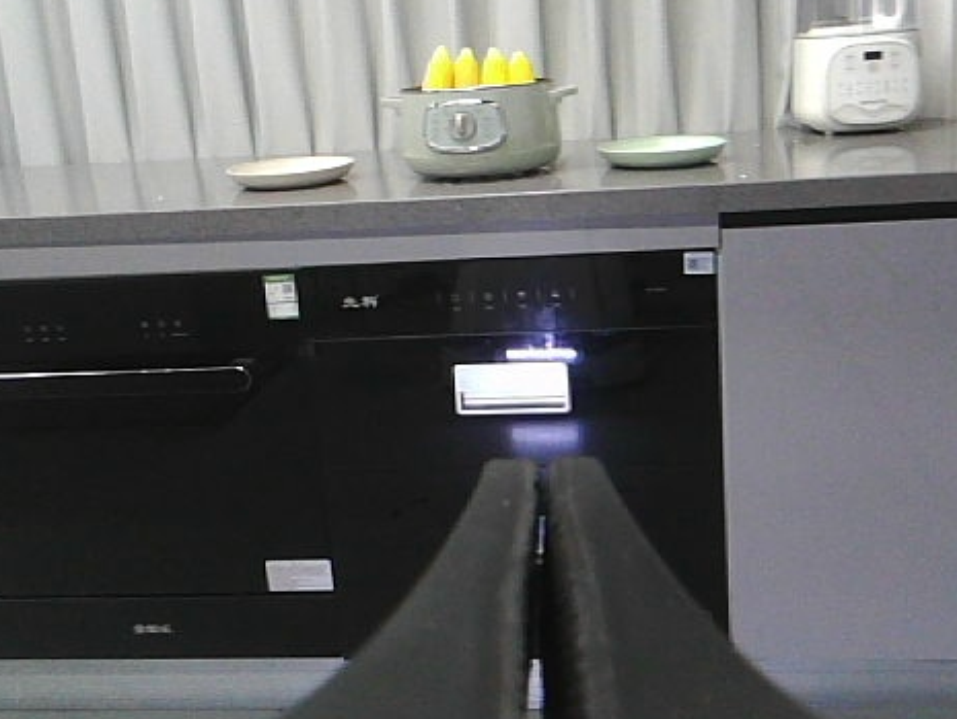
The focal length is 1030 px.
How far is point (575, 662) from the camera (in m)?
0.084
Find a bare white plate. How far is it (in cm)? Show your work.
Pixel: (278, 172)
Opposite edges: (229, 175), (348, 170)
Size in pixels = √((348 − 229)² + (175 − 170)²) = 119 px
Real size ≈ 18.4 cm
Depth = focal length × real size ÷ size in pixels = 1030 × 18.4 ÷ 119 = 159.3 cm
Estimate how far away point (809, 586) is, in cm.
147.8
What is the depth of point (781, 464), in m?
1.432
